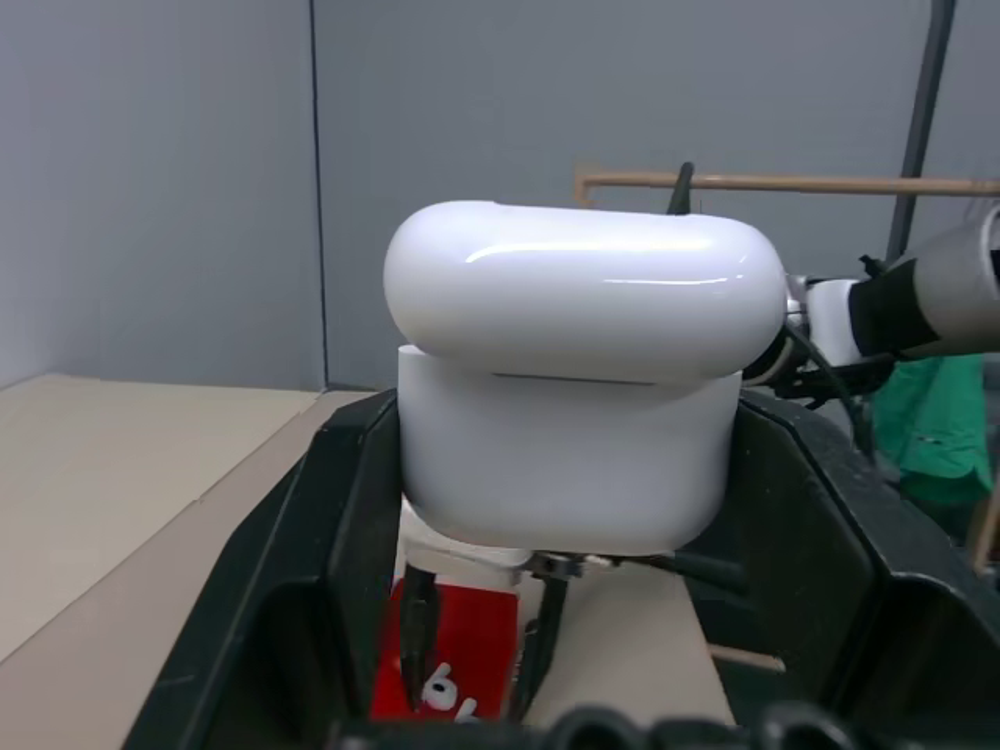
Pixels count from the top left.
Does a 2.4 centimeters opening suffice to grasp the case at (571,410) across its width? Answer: no
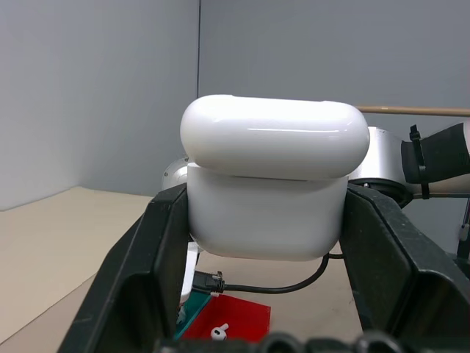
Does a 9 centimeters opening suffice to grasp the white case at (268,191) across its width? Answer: yes
